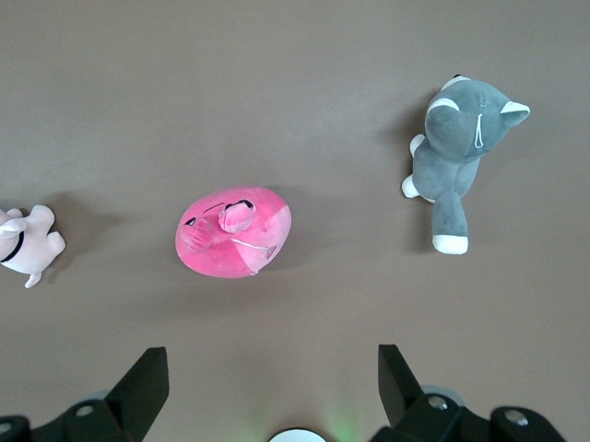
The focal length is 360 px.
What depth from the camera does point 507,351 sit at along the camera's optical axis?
69.2 centimetres

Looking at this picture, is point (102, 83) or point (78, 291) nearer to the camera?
point (102, 83)

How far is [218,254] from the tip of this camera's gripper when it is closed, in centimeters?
37.9

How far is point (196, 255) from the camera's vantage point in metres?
0.53

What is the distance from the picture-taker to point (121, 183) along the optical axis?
650 millimetres

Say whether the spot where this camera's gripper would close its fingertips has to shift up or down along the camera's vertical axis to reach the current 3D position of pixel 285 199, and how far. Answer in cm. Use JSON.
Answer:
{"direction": "up", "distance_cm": 10.2}

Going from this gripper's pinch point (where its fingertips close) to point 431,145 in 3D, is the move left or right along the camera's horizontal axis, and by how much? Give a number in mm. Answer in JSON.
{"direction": "right", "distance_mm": 217}

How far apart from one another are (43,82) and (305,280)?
588mm

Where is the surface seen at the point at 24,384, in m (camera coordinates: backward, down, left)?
(-0.709, 0.325, 0.546)

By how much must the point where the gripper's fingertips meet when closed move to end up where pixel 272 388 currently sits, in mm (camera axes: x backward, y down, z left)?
(-543, 270, 38)

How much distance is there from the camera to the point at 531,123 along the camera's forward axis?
2.062ft

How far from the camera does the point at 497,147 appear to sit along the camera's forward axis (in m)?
0.64

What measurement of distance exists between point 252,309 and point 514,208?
1.721ft

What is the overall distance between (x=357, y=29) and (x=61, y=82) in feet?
1.73

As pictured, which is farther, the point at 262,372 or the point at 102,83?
the point at 262,372

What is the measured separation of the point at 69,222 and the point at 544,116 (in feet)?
2.90

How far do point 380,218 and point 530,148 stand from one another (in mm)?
296

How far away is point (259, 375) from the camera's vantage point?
0.70 meters

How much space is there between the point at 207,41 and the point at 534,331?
811 mm

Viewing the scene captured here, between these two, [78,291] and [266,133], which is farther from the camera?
[78,291]

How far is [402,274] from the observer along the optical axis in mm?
671

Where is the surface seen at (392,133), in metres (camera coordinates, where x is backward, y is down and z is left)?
(-0.634, -0.158, -0.169)

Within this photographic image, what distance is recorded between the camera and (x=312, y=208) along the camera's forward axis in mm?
655

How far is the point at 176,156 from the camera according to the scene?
2.107 ft

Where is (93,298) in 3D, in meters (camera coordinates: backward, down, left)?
(-0.682, 0.147, 0.392)
